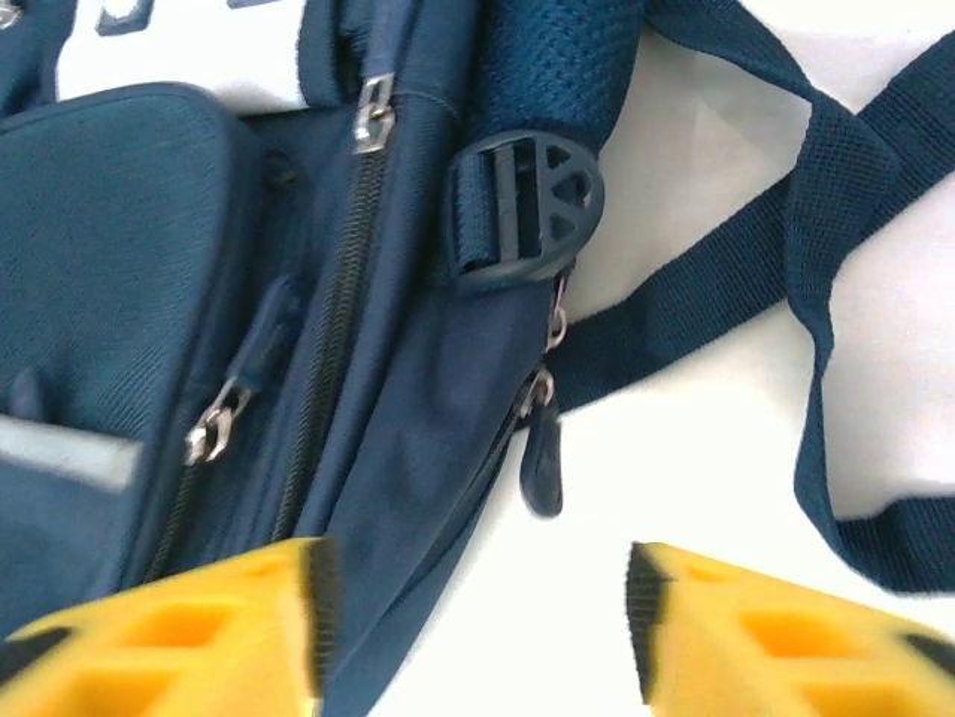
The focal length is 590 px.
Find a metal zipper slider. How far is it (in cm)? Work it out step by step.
Pixel: (376, 115)
Edge pixels: (374, 76), (374, 151)
Size in the image = 151 - 76 = 75 px
Real size: about 1.7 cm
Depth = focal length * real size / size in the image = 590 * 1.7 / 75 = 13.4 cm
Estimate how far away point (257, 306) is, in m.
0.14
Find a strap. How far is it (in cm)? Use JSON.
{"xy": [867, 165], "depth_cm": 12.3}
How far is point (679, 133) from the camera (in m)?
0.15
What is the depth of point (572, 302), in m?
0.17
